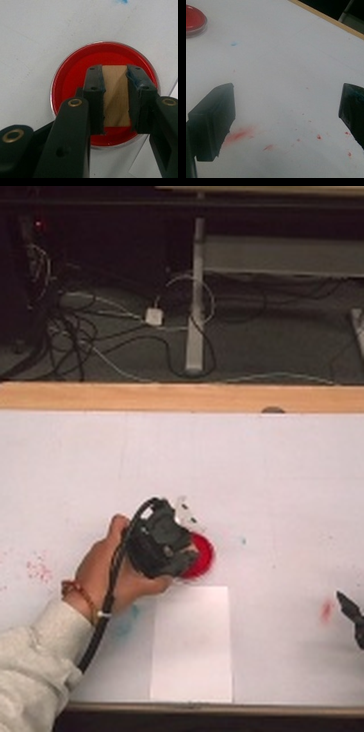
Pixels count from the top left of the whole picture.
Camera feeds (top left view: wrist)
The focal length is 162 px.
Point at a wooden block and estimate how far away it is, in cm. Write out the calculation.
Pixel: (116, 97)
Edges: (115, 65), (117, 126)
Size in the image = √((117 - 115)² + (126 - 65)²) = 61 px
Physical size ≈ 3.5 cm
Depth = focal length · physical size / size in the image = 162 · 3.5 / 61 = 9.3 cm
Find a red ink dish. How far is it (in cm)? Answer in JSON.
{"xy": [69, 79], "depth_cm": 11.9}
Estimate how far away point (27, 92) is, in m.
0.134
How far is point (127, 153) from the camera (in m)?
0.118
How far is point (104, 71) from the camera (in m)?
0.089
